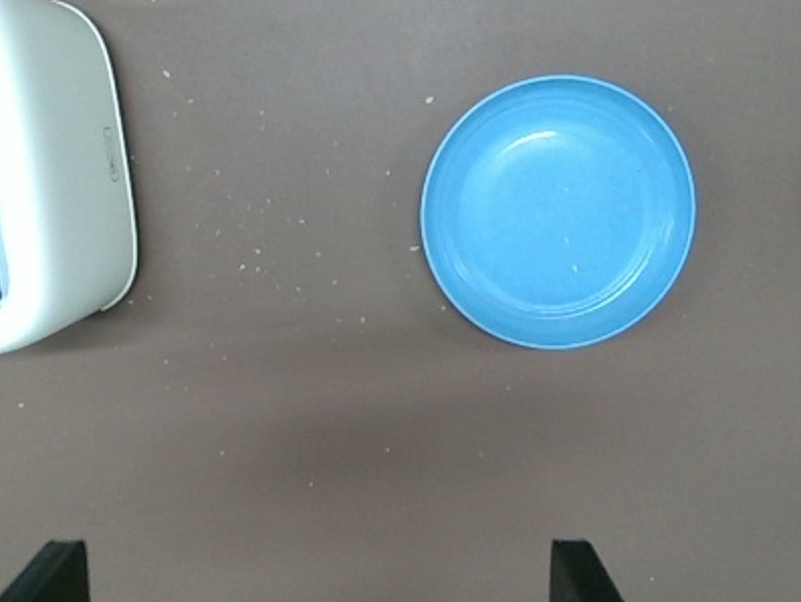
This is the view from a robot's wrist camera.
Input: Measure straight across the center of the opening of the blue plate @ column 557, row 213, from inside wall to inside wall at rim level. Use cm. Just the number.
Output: 19
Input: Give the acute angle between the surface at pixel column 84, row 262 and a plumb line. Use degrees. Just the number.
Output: 0
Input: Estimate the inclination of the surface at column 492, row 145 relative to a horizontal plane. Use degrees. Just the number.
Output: 9
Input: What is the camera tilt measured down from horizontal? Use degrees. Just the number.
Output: 78
